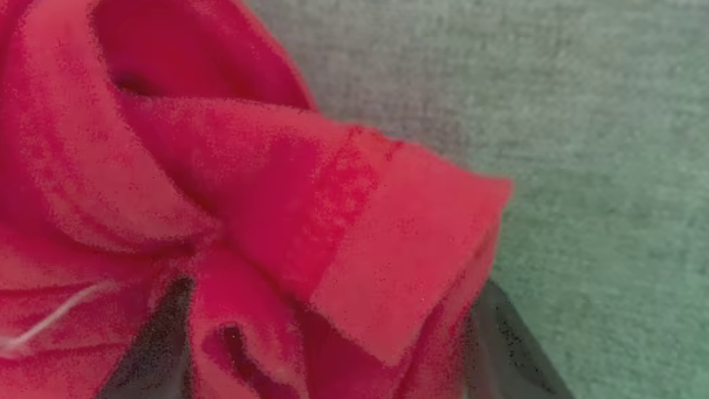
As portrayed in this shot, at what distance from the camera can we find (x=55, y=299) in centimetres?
9.1

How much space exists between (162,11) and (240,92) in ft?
0.043

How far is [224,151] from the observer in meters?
0.080

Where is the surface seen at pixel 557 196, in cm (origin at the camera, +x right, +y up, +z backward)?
(2.4, 0.0, -8.2)

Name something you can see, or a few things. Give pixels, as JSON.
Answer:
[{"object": "red hem", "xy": [327, 235]}]

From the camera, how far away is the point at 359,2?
80mm

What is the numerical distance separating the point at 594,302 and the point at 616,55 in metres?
0.030

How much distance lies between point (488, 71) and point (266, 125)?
2.7 centimetres

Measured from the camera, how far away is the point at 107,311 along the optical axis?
3.63 inches

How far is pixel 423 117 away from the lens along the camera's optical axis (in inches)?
3.23

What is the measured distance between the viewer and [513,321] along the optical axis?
8.4cm

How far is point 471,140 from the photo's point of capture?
82mm

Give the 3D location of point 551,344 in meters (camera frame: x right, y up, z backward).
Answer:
(0.025, -0.018, -0.088)

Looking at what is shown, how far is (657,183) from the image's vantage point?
0.081m
